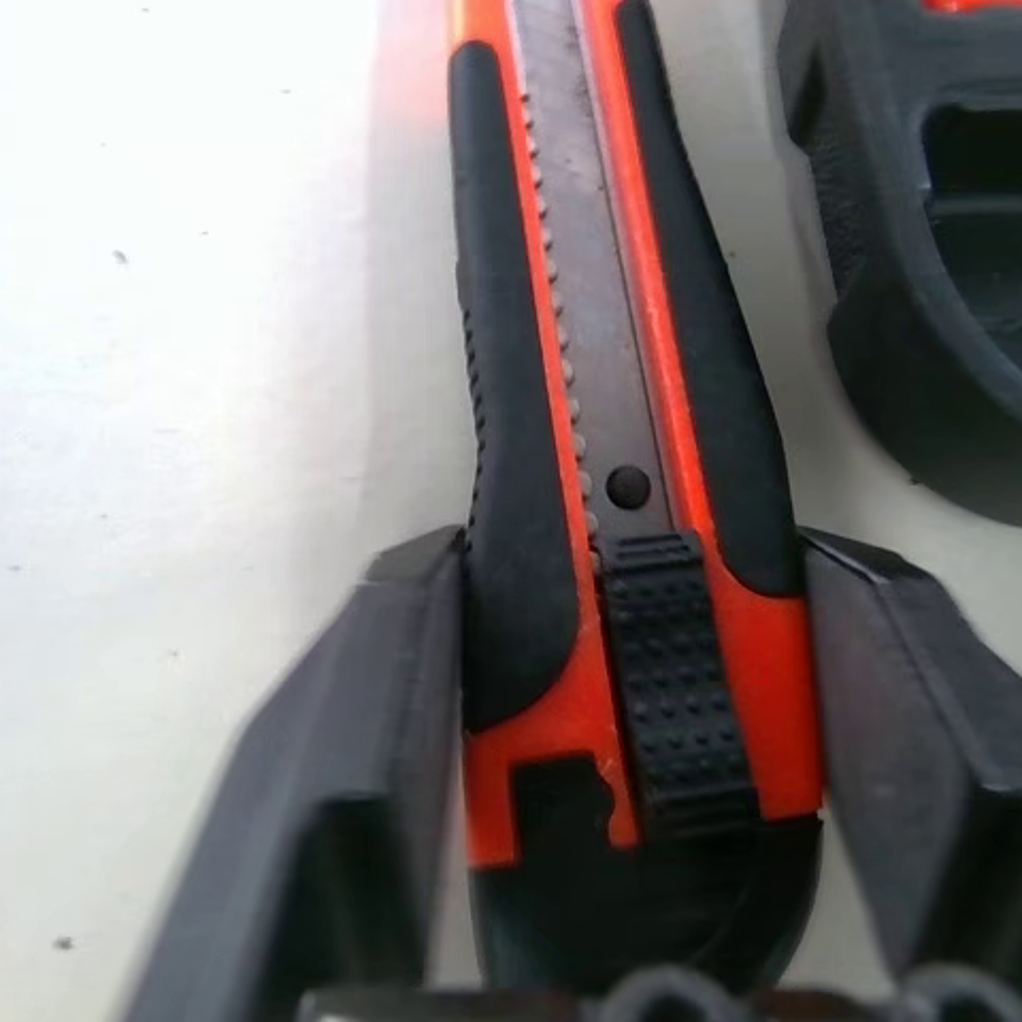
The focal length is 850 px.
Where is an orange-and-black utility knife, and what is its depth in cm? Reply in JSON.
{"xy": [641, 746], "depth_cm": 8.4}
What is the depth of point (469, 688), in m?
0.09
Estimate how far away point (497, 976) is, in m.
0.08
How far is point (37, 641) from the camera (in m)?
0.10
